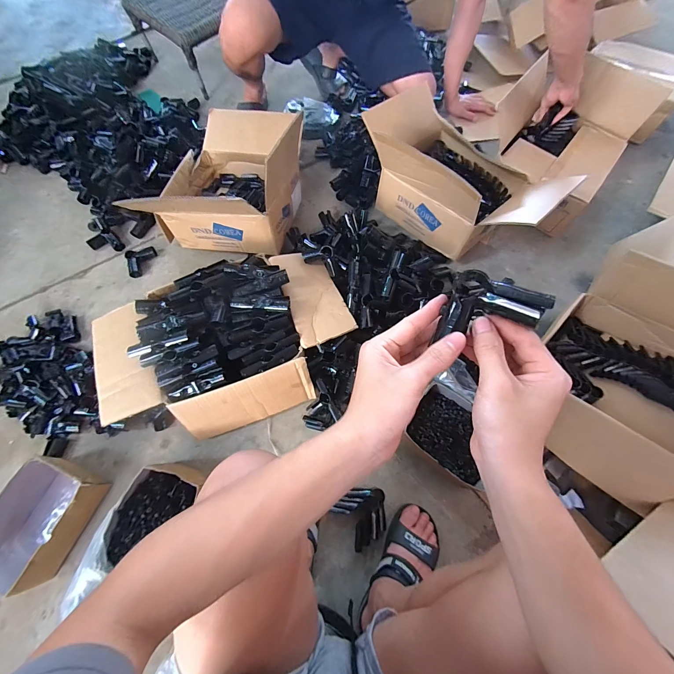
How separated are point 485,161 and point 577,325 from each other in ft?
1.803

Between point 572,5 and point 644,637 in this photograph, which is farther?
point 572,5

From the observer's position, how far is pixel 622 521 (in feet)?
1.949

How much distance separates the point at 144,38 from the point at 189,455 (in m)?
1.690

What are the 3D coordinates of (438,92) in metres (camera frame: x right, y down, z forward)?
(0.410, -0.990, 1.242)

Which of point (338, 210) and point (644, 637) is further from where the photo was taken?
point (338, 210)

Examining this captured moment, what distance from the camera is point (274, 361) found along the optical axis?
2.237ft

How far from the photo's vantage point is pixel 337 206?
1015mm

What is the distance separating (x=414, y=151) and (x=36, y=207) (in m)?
1.222

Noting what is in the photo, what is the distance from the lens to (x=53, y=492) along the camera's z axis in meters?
0.708

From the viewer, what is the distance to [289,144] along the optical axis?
0.780 meters

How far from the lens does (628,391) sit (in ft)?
2.293

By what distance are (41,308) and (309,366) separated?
0.825 m

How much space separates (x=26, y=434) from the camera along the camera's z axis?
748 mm

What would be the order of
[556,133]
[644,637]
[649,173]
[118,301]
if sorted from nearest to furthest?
[644,637], [118,301], [556,133], [649,173]

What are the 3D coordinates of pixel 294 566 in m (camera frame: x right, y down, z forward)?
(-0.046, 0.248, 0.332)

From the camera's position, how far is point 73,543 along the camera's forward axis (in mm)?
655

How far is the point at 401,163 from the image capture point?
2.573 feet

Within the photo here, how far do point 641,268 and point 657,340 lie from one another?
19.1 centimetres

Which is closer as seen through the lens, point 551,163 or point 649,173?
point 551,163

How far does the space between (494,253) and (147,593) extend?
1.060m

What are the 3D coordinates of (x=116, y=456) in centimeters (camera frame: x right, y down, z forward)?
(-52.8, 28.6, 73.5)

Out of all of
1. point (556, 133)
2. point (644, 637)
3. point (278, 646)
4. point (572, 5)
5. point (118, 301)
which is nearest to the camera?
point (644, 637)
